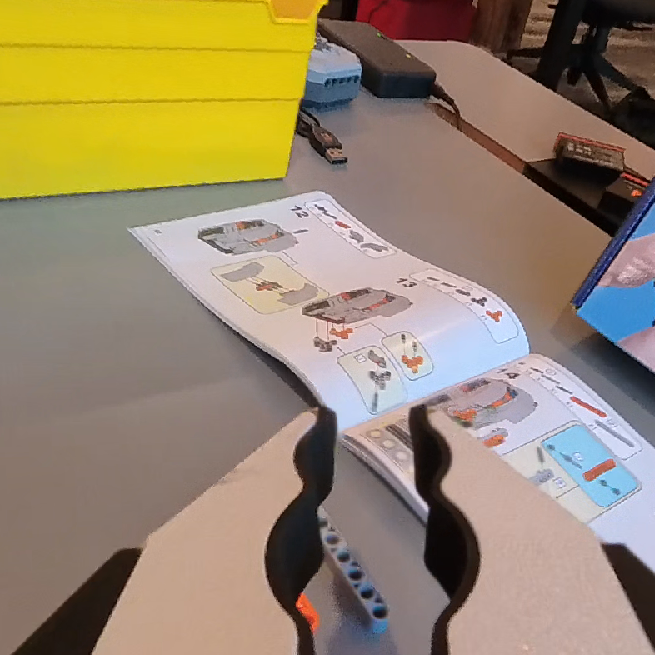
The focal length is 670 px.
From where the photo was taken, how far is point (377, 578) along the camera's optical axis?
22.1cm

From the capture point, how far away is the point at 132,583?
8.6 cm

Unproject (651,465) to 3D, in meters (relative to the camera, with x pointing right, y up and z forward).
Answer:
(0.144, -0.062, 0.281)

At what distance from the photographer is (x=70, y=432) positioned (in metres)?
0.262

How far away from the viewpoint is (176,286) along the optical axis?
352 millimetres

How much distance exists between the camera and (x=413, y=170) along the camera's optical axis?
0.512 m

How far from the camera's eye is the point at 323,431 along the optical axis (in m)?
0.124

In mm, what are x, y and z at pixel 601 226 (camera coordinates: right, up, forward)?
(203, 69, 507)

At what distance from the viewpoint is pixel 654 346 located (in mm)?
308

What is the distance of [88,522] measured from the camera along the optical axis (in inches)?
9.00

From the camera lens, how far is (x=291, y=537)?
3.78 inches
